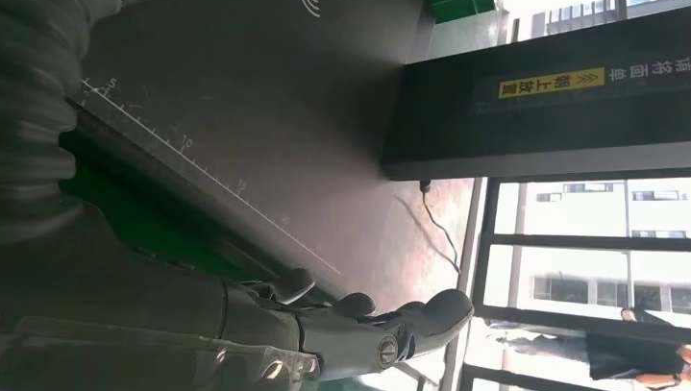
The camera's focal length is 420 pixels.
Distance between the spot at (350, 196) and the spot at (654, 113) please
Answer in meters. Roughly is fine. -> 0.27 meters
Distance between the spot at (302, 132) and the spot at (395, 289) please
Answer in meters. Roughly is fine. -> 0.29 meters
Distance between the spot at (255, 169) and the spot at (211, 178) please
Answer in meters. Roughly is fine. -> 0.04 meters
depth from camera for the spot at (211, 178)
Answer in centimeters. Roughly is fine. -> That's 27 centimeters.
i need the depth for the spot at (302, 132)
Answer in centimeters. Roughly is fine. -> 35 centimeters, roughly.
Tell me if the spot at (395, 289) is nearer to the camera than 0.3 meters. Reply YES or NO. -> NO.
